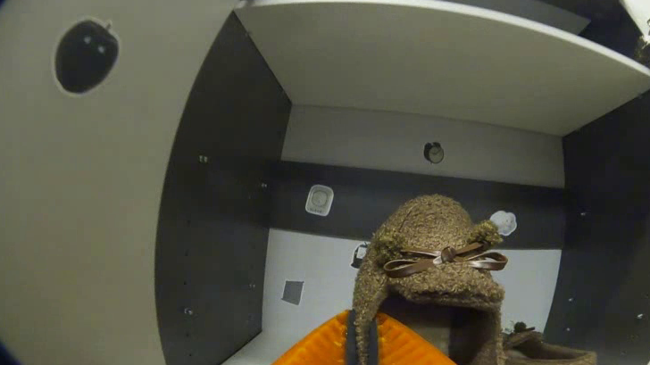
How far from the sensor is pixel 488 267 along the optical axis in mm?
119

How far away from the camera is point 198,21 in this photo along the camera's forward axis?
6.42 inches

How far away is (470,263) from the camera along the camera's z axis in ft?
0.395

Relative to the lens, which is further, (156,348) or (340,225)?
(340,225)

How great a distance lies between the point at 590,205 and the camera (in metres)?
0.285

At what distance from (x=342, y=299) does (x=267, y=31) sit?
42.8 cm

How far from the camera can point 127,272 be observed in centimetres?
13.5

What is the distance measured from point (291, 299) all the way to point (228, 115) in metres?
0.327

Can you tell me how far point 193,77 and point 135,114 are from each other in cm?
6.3

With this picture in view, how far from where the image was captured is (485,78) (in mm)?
294

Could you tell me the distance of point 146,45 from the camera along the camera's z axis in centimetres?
12.5

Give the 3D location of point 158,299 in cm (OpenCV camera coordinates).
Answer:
(-13.6, 10.3, 18.1)

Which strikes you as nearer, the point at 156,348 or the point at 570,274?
the point at 156,348

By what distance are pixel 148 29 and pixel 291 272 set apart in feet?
1.330

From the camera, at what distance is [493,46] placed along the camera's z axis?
0.229 m

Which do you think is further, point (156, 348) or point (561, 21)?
point (561, 21)

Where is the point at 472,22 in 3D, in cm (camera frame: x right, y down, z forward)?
(13.4, -17.6, 20.5)
